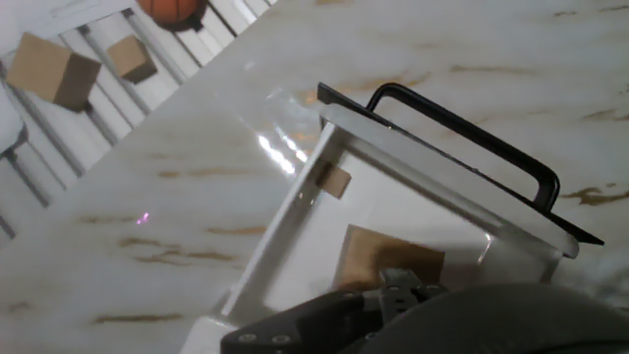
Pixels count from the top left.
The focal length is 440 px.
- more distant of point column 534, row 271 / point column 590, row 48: point column 590, row 48
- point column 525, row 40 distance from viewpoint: 44.1 centimeters
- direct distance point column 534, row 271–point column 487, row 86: 22.6 centimeters
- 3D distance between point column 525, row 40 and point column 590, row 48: 6.4 centimeters
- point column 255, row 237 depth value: 44.4 centimeters
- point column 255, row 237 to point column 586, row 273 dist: 32.9 centimeters
